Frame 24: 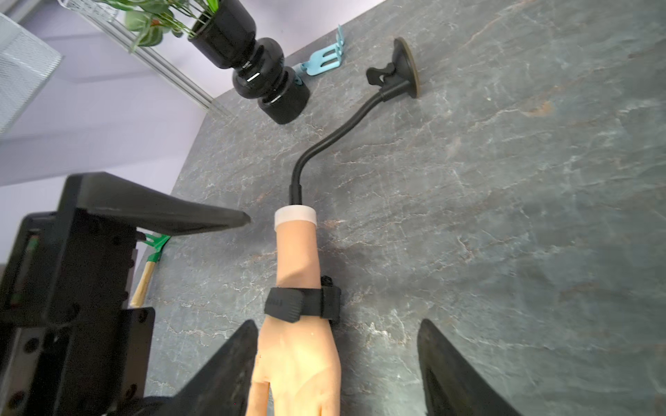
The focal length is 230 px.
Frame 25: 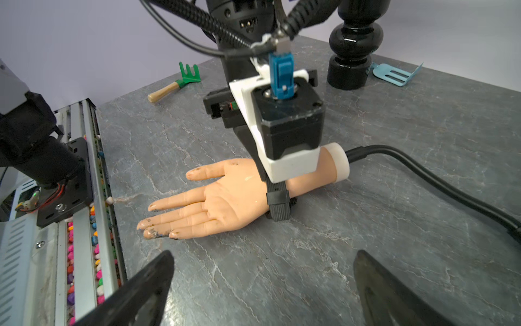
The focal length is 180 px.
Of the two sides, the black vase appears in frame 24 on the left.
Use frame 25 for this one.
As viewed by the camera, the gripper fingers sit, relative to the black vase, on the left.
